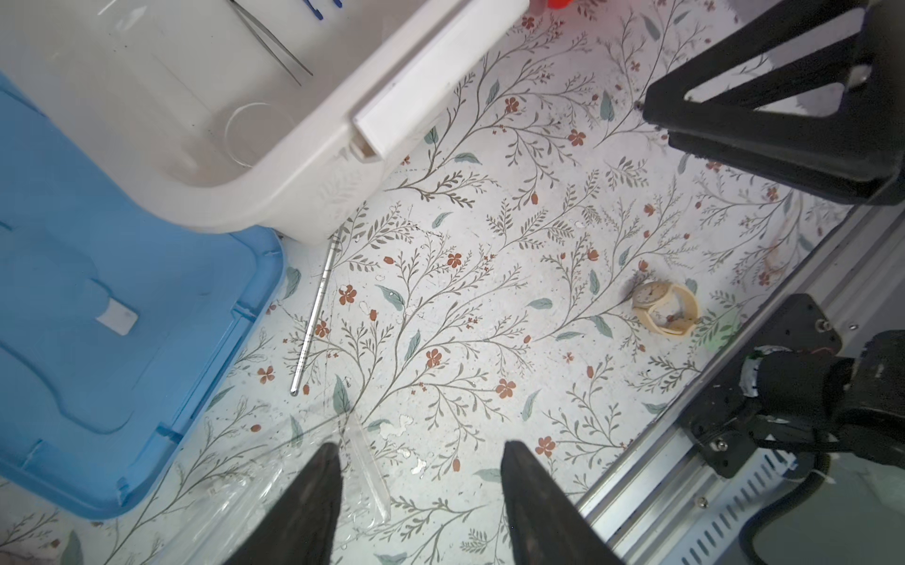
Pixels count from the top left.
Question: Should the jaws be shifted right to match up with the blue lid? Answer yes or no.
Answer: No

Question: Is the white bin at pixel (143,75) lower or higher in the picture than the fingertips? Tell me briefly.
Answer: The white bin at pixel (143,75) is higher in the picture.

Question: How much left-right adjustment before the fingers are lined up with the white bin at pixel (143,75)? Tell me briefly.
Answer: Maybe 24.7 centimetres to the left.

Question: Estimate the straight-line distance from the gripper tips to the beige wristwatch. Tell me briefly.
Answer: roughly 30.3 centimetres

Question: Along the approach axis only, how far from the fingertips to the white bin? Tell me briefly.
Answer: 27.0 centimetres in the pointing direction.

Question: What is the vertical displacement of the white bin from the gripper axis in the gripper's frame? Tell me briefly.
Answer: Should be 11.5 centimetres up.

